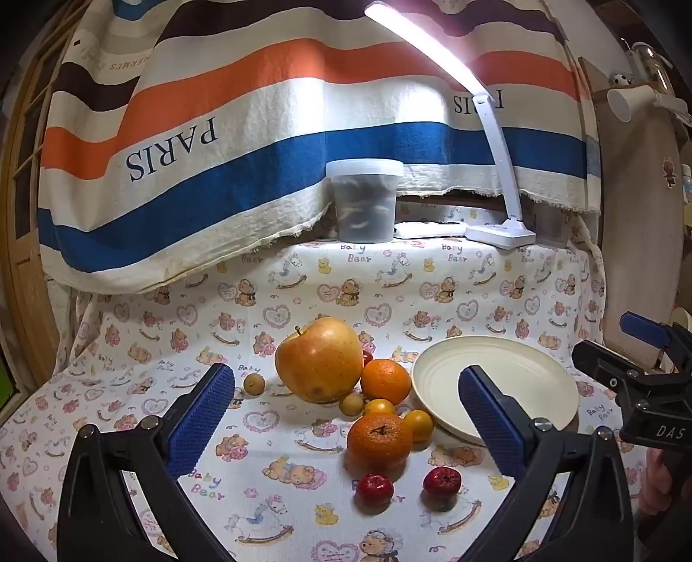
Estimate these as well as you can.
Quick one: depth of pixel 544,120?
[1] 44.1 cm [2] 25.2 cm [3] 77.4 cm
[2] 25.2 cm
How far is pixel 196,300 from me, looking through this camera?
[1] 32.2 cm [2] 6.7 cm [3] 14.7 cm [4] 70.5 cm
[1] 32.2 cm
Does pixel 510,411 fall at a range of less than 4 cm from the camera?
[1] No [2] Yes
[1] No
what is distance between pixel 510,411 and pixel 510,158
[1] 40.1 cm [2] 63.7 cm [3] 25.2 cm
[1] 40.1 cm
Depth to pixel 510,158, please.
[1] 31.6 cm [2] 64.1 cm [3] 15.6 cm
[1] 31.6 cm
